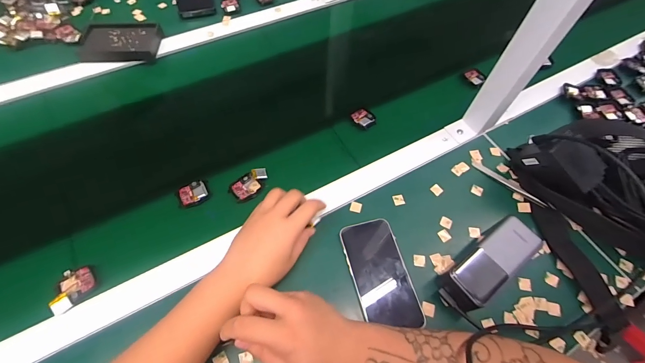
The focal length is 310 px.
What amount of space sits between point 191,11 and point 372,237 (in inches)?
24.08

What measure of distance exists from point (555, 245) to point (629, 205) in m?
0.12

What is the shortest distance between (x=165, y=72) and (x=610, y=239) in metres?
0.80

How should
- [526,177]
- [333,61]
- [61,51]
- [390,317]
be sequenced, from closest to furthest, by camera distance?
[390,317]
[526,177]
[61,51]
[333,61]

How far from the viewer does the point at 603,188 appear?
0.44 meters

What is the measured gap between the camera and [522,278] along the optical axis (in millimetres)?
428

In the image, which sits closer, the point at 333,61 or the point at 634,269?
the point at 634,269

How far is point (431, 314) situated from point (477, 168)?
246 millimetres

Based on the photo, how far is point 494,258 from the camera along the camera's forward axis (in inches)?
16.05

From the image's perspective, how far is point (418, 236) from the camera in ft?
1.47

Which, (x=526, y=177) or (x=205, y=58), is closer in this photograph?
(x=526, y=177)

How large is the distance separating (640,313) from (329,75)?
1394 mm

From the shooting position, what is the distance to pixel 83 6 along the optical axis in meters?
0.68

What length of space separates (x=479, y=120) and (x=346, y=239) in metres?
0.31

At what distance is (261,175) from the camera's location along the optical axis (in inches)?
18.72

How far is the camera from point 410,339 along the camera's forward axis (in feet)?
1.07

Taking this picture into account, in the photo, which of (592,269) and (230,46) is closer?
(592,269)

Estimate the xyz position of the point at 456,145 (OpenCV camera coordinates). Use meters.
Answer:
(0.227, -0.060, 0.532)

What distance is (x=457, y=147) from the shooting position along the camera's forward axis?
0.53 meters

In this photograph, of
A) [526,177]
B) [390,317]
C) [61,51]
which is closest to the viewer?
[390,317]

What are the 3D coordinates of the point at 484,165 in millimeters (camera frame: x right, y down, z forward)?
(264, -27, 513)

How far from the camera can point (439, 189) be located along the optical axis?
0.48 meters

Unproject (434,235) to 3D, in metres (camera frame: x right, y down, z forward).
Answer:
(0.159, 0.077, 0.448)
